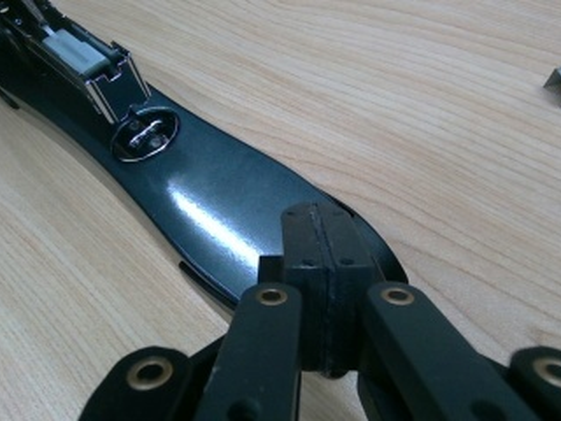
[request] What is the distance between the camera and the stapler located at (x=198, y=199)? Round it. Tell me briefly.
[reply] I'd say 0.13 meters.
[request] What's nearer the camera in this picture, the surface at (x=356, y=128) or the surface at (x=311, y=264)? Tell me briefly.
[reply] The surface at (x=311, y=264) is closer.
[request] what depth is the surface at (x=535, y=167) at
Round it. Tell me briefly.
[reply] Roughly 0.14 meters.
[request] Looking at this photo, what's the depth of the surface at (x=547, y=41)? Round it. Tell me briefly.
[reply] Roughly 0.17 meters from the viewpoint.
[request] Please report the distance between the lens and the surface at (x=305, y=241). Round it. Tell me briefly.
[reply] Approximately 0.09 meters.
